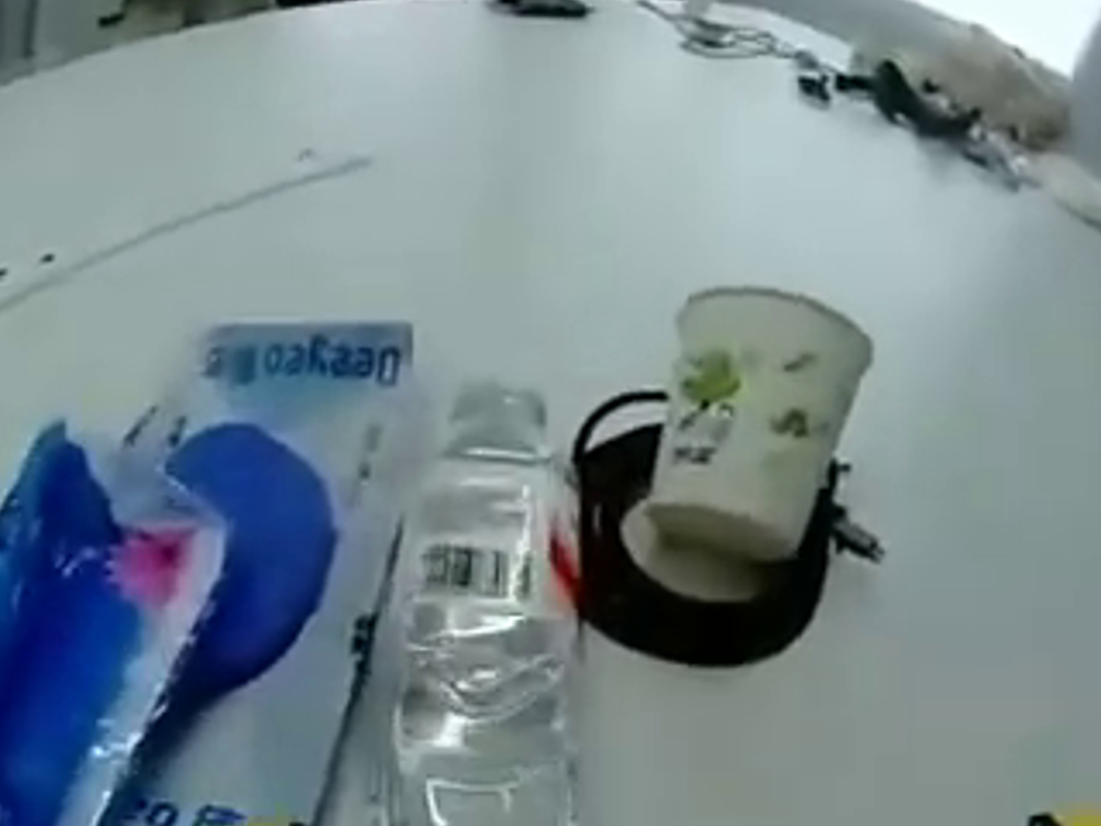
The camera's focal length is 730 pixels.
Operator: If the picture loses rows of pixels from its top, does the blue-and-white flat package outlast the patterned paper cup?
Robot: yes
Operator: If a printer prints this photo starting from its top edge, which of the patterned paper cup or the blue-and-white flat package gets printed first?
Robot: the patterned paper cup
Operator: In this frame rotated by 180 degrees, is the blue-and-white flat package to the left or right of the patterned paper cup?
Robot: right
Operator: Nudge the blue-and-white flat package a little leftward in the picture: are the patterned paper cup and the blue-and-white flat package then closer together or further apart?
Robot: further apart
